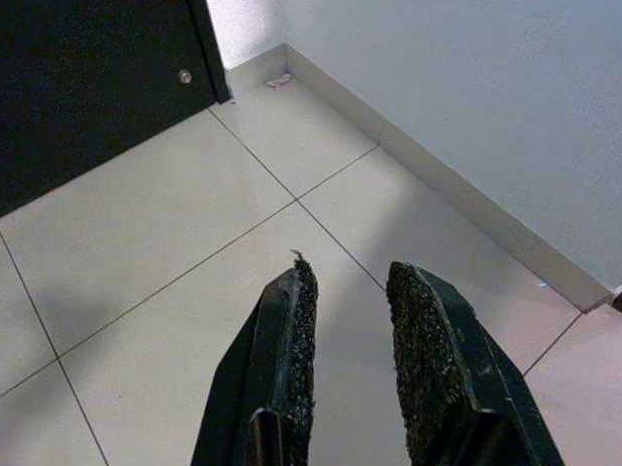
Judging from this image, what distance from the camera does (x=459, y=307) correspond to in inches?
3.24

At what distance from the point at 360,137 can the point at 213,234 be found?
45.1 centimetres

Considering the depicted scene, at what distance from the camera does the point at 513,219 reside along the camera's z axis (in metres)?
0.821

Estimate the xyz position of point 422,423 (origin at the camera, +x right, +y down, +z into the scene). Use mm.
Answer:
(21, 36, 78)

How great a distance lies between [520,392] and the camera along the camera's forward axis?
68mm

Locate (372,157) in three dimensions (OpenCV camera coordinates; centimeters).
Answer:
(15.6, -19.2, 101.5)

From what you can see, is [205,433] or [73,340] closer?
[205,433]

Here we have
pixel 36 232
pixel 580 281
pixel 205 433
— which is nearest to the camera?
pixel 205 433

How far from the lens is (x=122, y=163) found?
3.411ft

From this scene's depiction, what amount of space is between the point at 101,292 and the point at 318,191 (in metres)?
0.528

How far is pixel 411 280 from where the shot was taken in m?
0.097

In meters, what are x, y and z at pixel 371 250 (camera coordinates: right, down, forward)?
(0.133, 0.036, 0.884)

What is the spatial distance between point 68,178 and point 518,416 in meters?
1.144

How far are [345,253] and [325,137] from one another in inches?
13.53

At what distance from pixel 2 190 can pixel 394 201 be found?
0.897 metres

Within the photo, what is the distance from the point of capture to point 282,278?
100 mm

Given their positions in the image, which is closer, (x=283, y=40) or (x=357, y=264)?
(x=357, y=264)

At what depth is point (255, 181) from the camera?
39.11 inches

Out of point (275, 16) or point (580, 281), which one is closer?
point (580, 281)

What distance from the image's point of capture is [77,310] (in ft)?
2.797

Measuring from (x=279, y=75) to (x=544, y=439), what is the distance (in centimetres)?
122.9

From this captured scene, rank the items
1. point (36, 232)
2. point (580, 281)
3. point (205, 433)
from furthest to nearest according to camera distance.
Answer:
1. point (36, 232)
2. point (580, 281)
3. point (205, 433)

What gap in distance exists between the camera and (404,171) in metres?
0.988
